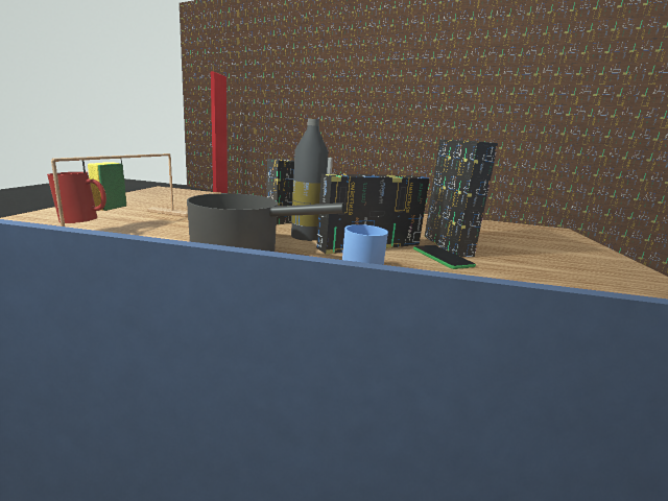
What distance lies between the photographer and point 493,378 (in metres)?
0.500

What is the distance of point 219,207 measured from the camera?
0.914 metres

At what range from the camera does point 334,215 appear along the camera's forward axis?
2.808 ft

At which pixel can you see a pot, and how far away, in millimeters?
(243, 222), 756 millimeters

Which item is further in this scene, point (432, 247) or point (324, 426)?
point (432, 247)

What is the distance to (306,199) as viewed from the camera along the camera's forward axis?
94.3 cm

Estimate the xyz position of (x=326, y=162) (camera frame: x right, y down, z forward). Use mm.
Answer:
(-20, -229, 939)

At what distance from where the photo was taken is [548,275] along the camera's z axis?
86.2cm

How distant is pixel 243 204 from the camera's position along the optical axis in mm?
930

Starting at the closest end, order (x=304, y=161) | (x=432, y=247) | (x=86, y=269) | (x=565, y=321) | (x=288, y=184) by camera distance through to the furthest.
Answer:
(x=565, y=321), (x=86, y=269), (x=304, y=161), (x=432, y=247), (x=288, y=184)

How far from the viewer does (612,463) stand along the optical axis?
0.513 metres

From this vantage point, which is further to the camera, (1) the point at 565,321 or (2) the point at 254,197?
(2) the point at 254,197

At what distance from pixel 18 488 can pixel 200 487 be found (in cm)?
39.3

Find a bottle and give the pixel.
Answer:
(308, 180)

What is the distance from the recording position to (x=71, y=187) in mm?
798

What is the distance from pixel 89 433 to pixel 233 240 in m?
0.426

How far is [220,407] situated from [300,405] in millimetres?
132

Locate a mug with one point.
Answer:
[76, 196]

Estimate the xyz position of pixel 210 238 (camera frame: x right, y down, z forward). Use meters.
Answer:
(-0.260, -0.025, 0.760)

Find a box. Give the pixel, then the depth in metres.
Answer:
[373, 207], 0.904 metres

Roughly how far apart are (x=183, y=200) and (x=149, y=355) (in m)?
0.897
